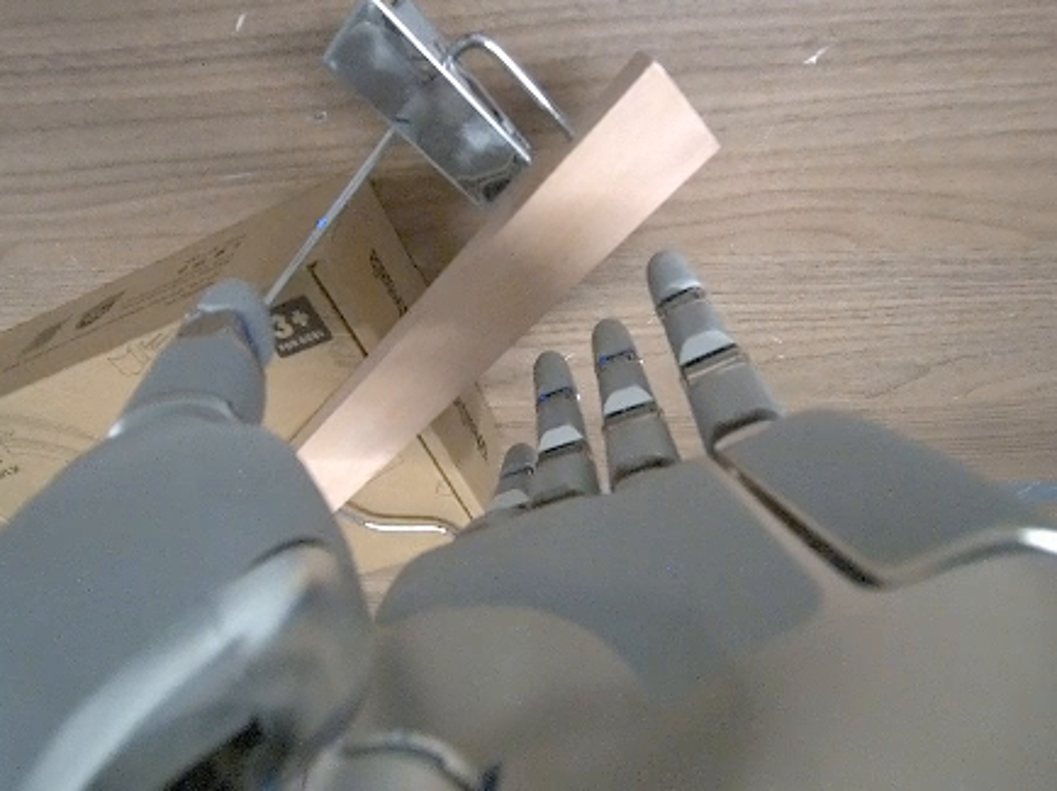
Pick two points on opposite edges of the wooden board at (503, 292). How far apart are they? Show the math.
Physical size ≈ 2.8 cm
Edges: (462, 251), (533, 322)
Apparent size = √((533 - 462)² + (322 - 251)²) = 100 px
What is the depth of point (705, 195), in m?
0.217
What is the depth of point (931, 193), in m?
0.215
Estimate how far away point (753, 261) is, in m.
0.235
